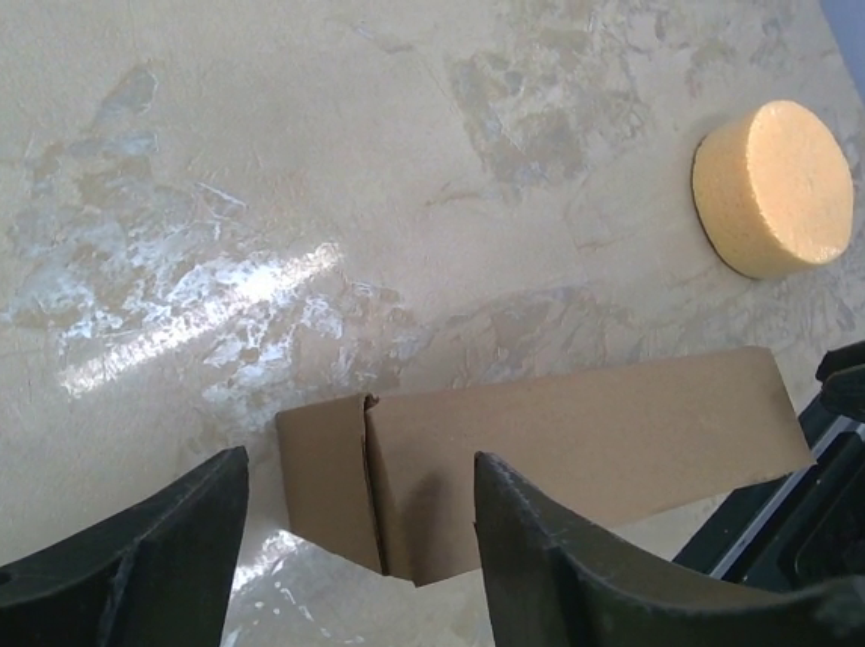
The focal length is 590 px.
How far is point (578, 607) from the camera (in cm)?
6.9
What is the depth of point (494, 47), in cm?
32.0
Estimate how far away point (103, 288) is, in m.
0.222
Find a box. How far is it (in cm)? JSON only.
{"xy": [625, 444], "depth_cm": 19.4}
